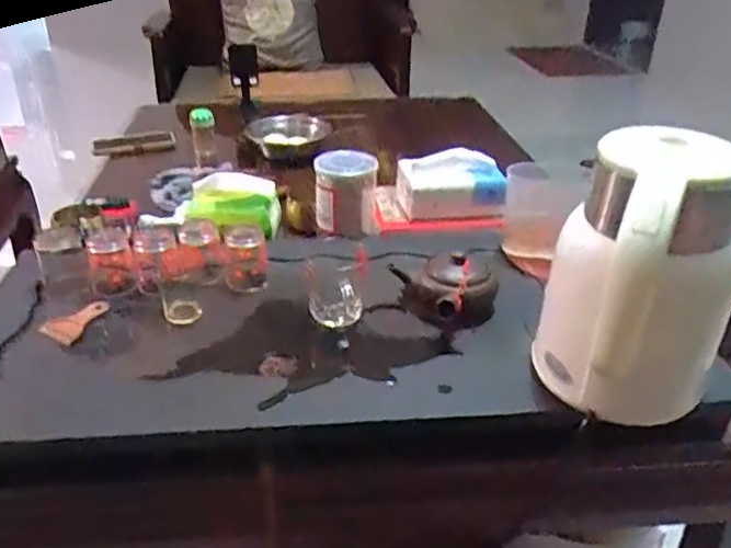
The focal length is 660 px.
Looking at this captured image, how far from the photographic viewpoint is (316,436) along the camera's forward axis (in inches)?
23.45

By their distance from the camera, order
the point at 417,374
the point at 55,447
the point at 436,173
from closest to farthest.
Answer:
1. the point at 55,447
2. the point at 417,374
3. the point at 436,173

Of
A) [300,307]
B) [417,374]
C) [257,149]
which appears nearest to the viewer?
[417,374]

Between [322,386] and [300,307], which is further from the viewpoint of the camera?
[300,307]

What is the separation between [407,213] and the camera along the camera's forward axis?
943 millimetres

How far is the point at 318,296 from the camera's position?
717mm

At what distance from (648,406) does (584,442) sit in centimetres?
6.9

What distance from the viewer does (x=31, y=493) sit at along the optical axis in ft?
1.926

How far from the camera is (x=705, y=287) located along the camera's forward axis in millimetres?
550

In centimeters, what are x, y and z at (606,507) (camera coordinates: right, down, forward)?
(24.7, 24.0, 69.0)

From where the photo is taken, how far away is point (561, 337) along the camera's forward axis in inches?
24.15

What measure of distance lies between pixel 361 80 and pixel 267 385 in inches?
90.83

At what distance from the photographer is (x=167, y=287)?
731 millimetres

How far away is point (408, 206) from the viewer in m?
0.929

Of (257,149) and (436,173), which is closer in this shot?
(436,173)

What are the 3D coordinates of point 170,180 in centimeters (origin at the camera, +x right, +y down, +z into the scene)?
(-31.5, -15.1, 105.6)

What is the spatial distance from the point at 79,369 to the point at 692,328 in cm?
57.6

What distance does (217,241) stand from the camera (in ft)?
2.533

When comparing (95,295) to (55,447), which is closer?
(55,447)

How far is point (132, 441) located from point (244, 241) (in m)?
0.279

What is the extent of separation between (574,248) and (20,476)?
53.5cm

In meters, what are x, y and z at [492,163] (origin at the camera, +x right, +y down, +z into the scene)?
(0.181, -0.158, 0.953)

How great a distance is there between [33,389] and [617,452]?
0.582m
